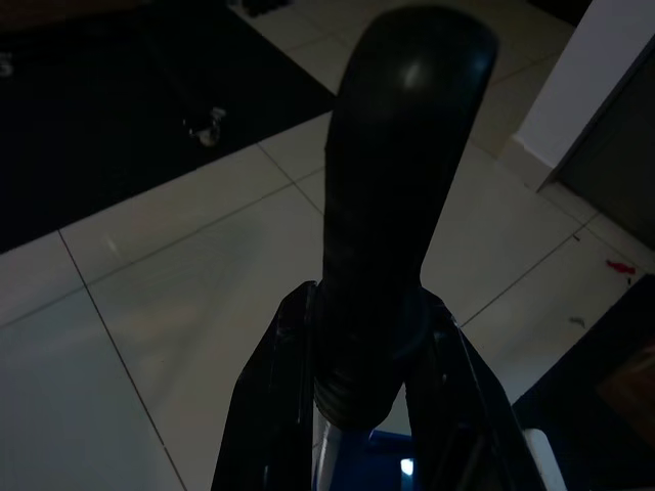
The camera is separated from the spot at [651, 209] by 94.1 cm.
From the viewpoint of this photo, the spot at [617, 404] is 78.0 cm away.
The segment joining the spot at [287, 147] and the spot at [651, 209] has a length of 90.5 cm.
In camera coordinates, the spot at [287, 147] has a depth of 113.4 cm.
